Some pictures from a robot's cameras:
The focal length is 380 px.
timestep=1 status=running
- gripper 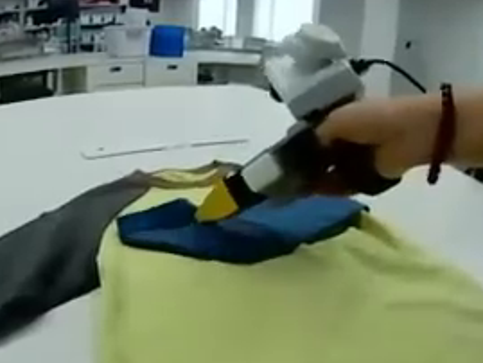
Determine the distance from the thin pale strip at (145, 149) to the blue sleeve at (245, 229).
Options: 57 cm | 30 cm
30 cm
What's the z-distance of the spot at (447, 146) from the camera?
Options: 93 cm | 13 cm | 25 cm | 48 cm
25 cm
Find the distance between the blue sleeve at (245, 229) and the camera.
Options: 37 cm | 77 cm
37 cm
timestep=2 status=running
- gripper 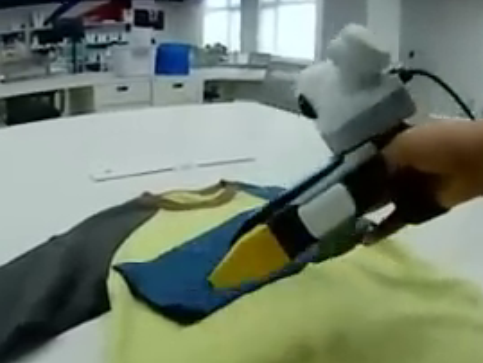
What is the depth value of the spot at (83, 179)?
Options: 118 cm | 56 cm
56 cm
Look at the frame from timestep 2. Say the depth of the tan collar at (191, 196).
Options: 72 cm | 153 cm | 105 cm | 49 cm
49 cm
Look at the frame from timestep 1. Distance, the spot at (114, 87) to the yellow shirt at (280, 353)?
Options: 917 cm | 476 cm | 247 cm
247 cm
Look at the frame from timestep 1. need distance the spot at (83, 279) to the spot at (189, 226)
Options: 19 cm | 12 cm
12 cm
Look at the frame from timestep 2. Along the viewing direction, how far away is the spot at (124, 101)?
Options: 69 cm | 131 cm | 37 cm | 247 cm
247 cm
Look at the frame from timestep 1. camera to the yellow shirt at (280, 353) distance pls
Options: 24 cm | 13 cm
24 cm
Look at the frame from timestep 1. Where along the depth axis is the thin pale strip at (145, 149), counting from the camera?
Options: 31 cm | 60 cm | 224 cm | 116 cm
60 cm
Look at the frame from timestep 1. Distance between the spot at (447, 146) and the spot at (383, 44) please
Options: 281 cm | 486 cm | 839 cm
486 cm
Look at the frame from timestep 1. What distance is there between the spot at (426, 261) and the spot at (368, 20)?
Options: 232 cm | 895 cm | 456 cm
456 cm
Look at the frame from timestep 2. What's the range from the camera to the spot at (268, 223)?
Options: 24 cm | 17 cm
24 cm
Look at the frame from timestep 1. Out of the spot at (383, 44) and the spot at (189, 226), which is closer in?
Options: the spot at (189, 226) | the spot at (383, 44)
the spot at (189, 226)
